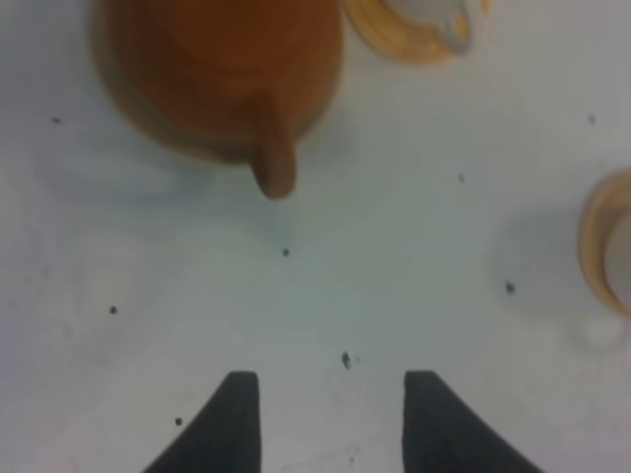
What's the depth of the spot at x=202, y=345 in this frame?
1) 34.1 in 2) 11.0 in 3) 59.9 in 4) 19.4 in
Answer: 2)
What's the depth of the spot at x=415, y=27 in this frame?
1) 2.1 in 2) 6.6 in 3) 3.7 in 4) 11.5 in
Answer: 4)
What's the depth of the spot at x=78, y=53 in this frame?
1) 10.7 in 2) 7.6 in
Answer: 1)
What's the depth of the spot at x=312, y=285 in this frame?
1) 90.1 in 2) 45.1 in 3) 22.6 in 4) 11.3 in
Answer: 4)
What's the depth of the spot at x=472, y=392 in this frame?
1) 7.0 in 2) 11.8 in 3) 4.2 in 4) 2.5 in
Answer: 2)
